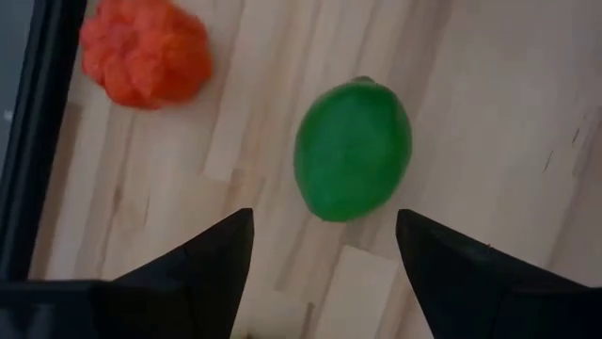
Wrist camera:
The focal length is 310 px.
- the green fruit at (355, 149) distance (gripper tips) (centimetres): 6.5
